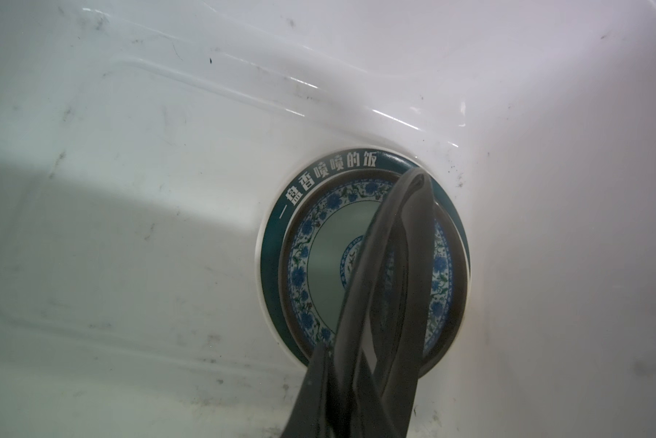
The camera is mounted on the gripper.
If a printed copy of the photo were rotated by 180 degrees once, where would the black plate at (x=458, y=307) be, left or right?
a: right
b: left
b: left
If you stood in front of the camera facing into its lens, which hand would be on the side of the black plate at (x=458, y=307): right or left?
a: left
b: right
a: left
